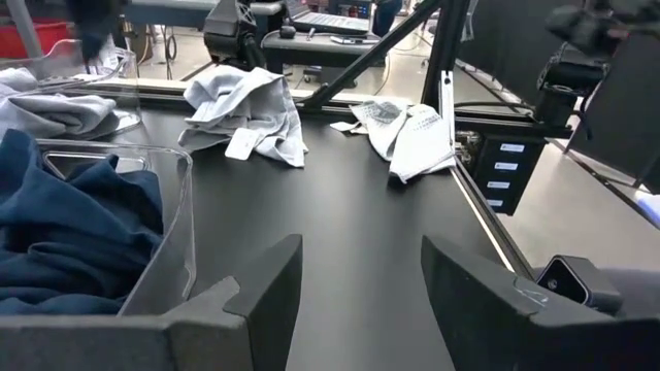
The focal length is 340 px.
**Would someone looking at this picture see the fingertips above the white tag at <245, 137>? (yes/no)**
no

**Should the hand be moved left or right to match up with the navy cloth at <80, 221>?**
left

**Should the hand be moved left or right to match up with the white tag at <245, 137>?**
left

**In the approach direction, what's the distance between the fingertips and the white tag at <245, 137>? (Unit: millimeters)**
~384 millimeters

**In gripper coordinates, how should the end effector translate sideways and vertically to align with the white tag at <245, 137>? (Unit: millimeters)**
left by 138 millimeters and down by 40 millimeters

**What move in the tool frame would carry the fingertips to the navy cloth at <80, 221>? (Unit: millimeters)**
left by 157 millimeters, down by 28 millimeters and forward by 77 millimeters

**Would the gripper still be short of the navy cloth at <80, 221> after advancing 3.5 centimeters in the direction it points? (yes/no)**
yes

